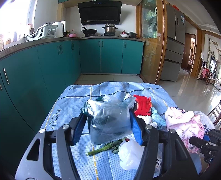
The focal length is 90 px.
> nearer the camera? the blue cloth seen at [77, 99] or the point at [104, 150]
Comparing how far the blue cloth seen at [77, 99] and the point at [104, 150] are from the camera, the nearer is the point at [104, 150].
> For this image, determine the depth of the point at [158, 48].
The camera sees the point at [158, 48] at a depth of 0.976 meters.
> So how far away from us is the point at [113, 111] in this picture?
Looking through the camera, the point at [113, 111] is about 0.089 meters away.
